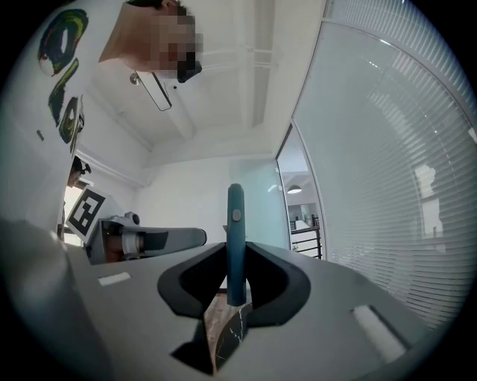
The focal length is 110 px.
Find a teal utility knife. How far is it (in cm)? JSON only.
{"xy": [235, 223], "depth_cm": 9.7}
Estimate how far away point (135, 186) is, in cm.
202.3
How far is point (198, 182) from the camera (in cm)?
202.6
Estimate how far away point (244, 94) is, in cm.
170.4
